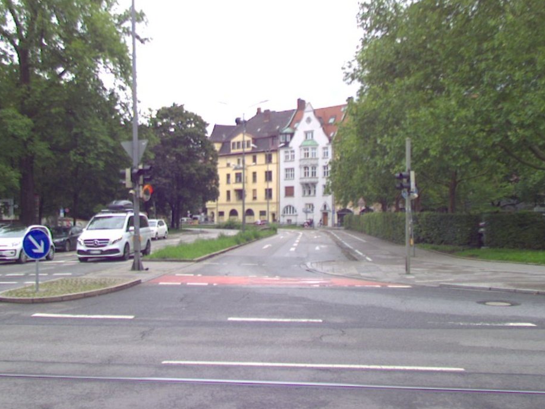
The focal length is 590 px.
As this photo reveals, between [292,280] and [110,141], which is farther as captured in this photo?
[110,141]

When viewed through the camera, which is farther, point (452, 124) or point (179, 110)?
point (179, 110)

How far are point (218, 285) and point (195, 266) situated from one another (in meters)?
5.18

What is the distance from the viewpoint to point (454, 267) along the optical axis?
59.0 ft

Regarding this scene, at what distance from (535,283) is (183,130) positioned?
66.0m

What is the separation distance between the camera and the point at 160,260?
21.3 meters

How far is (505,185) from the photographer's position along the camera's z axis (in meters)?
74.8

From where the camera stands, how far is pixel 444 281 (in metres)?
14.4

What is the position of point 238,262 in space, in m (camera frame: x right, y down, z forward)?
(-1.25, 2.00, 20.83)

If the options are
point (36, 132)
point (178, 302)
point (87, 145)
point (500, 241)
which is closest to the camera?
point (178, 302)

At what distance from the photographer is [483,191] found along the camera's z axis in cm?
7545

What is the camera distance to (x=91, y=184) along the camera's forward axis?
4916 cm

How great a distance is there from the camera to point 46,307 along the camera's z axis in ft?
31.4

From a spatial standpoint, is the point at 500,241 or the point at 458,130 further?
the point at 500,241

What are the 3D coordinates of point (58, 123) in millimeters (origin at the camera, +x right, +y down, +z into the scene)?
(-14838, -5462, 40149)

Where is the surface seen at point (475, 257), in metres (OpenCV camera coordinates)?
(7.05, 1.82, 21.44)

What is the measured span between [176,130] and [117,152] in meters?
37.4

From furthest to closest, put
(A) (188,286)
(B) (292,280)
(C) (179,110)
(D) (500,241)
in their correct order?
1. (C) (179,110)
2. (D) (500,241)
3. (B) (292,280)
4. (A) (188,286)

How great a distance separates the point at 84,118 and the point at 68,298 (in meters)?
30.2

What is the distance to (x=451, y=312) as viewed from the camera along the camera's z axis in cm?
969

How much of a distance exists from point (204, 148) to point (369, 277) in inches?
2515

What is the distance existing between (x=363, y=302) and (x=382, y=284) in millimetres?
3426

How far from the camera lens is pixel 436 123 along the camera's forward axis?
2206 cm
